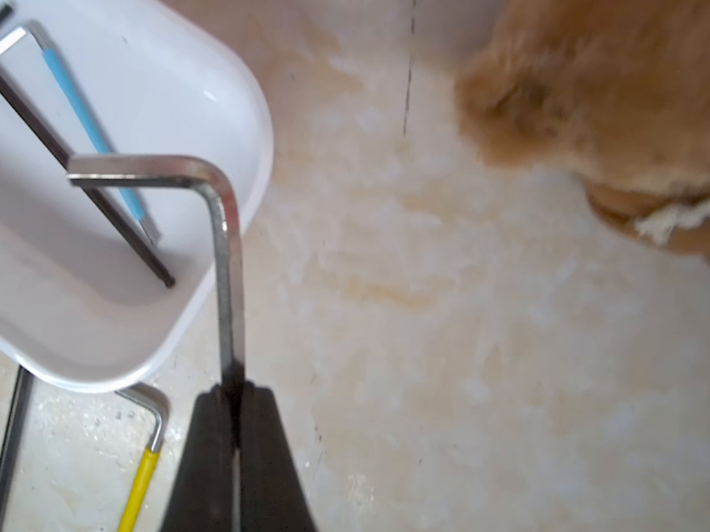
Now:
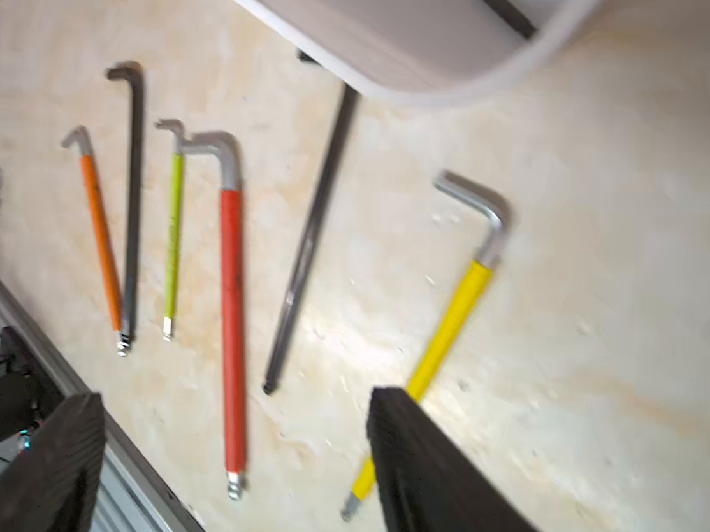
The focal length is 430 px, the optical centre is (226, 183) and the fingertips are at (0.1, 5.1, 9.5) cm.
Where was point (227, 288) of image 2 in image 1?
out of view
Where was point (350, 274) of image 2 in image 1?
[52, 475]
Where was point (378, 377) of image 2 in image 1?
out of view
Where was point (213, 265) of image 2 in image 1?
out of view
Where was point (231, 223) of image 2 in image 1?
out of view
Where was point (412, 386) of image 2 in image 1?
out of view
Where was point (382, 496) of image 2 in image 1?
out of view
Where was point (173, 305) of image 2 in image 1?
out of view
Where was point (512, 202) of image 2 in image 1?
[168, 397]
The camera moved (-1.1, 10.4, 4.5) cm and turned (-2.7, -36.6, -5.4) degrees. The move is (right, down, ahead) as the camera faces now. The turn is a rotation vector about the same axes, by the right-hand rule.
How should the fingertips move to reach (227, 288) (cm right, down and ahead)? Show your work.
Match in image 1: out of view, so can't triangulate
Estimated depth ≈ 29.2 cm
Right of the camera ≈ 0.1 cm
Down from the camera ≈ 6.7 cm
Offset = (right, down, depth) − fingertips = (0.1, 6.7, 29.2) − (0.1, 5.1, 9.5) = (0.0, 1.6, 19.7) cm
Between the fingers? no
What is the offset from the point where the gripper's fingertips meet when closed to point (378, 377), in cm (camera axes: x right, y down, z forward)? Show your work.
Match in image 1: out of view, so can't triangulate
Estimated depth ≈ 23.2 cm
Right of the camera ≈ 8.2 cm
Down from the camera ≈ 9.8 cm
Offset = (right, down, depth) − fingertips = (8.2, 9.8, 23.2) − (0.1, 5.1, 9.5) = (8.1, 4.7, 13.7) cm
Between the fingers? no
